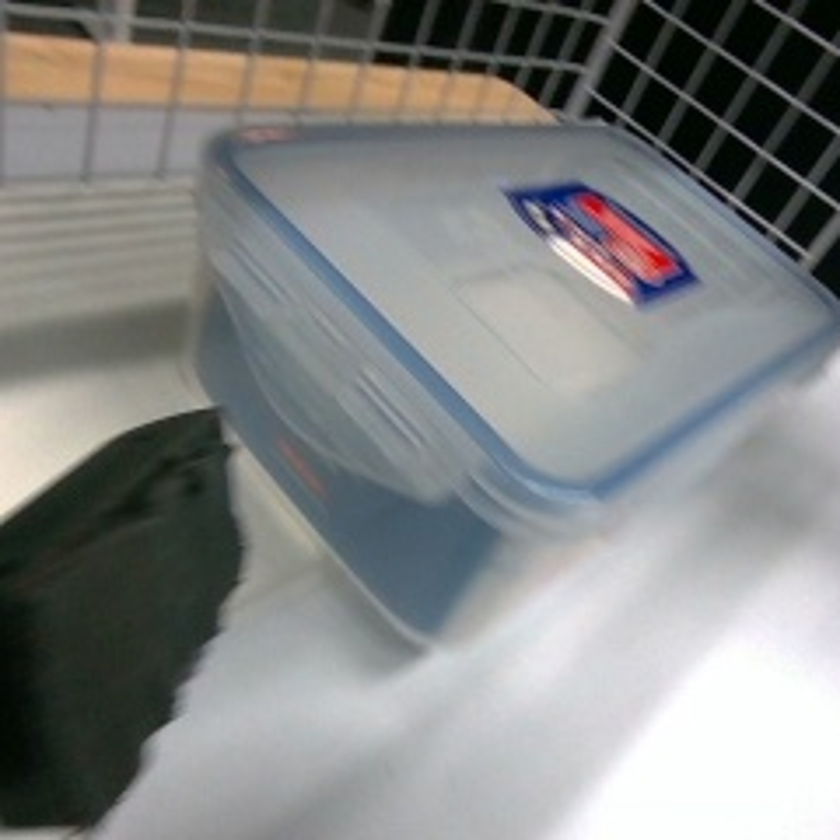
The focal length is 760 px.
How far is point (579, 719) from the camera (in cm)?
20.4
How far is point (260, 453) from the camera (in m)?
0.189
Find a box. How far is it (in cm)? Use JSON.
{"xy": [502, 334], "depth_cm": 16.6}
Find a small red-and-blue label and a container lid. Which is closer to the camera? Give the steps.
Small red-and-blue label: pixel (600, 236), depth: about 21.8 cm
Container lid: pixel (589, 313), depth: about 18.7 cm
Compare the depths: 18.7 < 21.8
Closer: container lid
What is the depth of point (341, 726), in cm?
17.5
